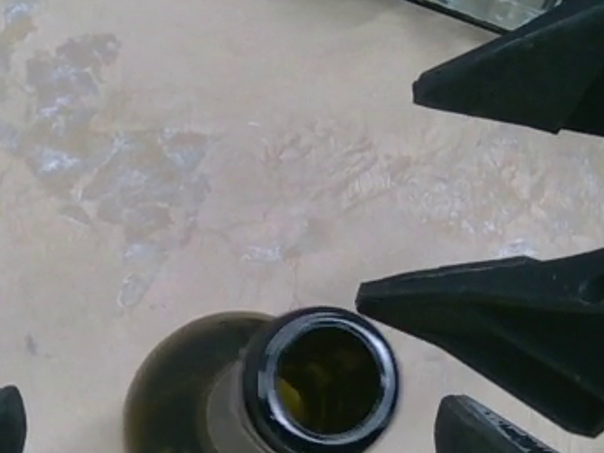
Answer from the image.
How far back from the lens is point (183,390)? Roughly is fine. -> 22 cm
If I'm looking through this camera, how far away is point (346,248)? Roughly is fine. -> 46 cm
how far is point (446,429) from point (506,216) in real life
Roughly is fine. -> 37 cm
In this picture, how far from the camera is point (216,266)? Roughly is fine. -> 44 cm
